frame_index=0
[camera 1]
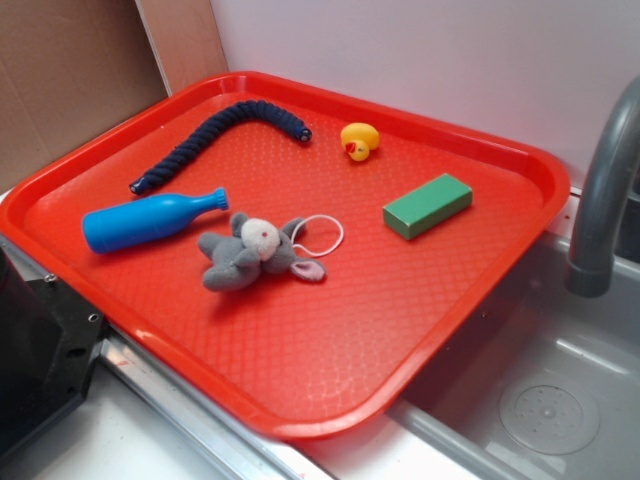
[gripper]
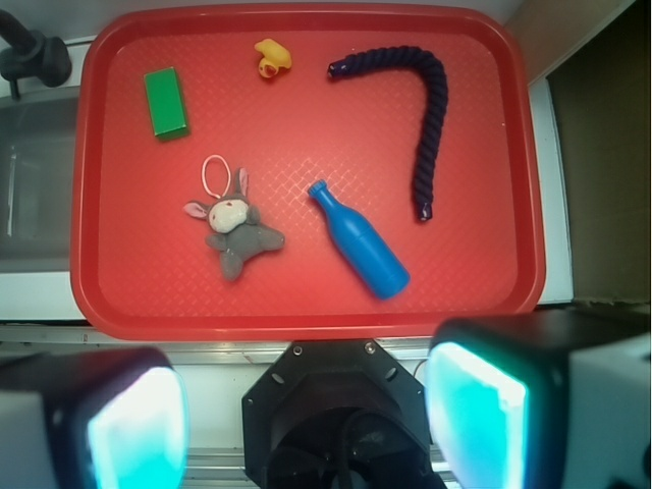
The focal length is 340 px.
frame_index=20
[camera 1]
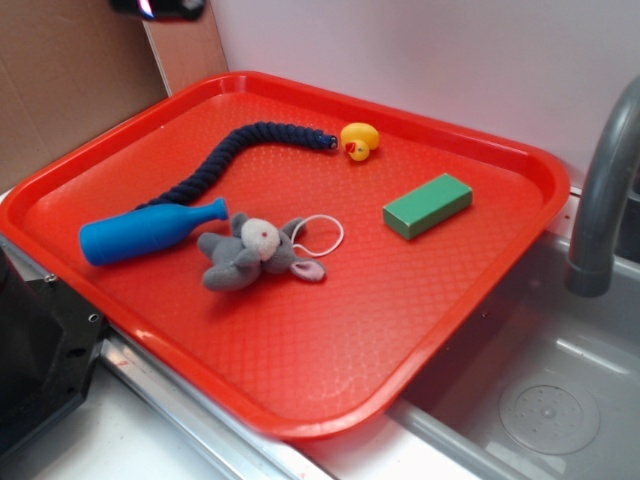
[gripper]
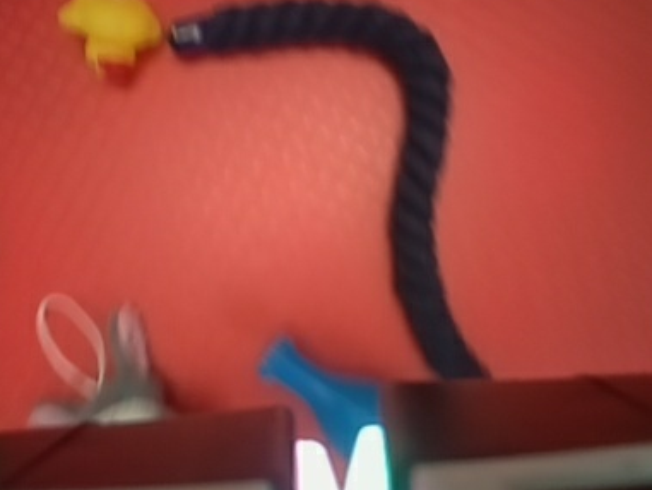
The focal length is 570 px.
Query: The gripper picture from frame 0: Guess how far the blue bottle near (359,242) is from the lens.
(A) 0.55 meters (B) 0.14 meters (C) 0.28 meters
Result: (C) 0.28 meters
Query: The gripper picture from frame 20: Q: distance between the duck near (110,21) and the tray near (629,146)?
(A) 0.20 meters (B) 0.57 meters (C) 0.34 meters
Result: (A) 0.20 meters
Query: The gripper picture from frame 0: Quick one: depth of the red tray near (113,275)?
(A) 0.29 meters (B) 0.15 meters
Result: (A) 0.29 meters
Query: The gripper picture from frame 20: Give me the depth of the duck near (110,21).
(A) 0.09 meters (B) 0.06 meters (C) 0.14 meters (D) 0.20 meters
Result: (D) 0.20 meters
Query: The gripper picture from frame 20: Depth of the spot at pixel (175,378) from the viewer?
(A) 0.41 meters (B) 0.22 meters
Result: (B) 0.22 meters
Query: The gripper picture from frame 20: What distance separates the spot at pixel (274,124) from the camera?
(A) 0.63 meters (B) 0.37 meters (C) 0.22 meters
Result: (C) 0.22 meters
